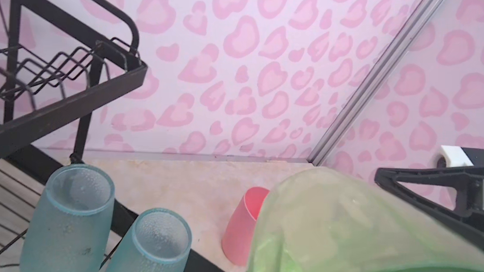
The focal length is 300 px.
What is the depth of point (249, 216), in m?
0.420
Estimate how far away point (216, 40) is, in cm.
51.3
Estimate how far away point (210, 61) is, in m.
0.531
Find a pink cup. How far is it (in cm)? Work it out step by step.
Location: (241, 227)
Opposite edges: (230, 261), (254, 186)
Size in pixels = √((254 − 230)² + (261 − 186)²) = 79 px
Real size ≈ 11.7 cm
Distance from the camera = focal length × real size / size in pixels = 300 × 11.7 / 79 = 44.4 cm
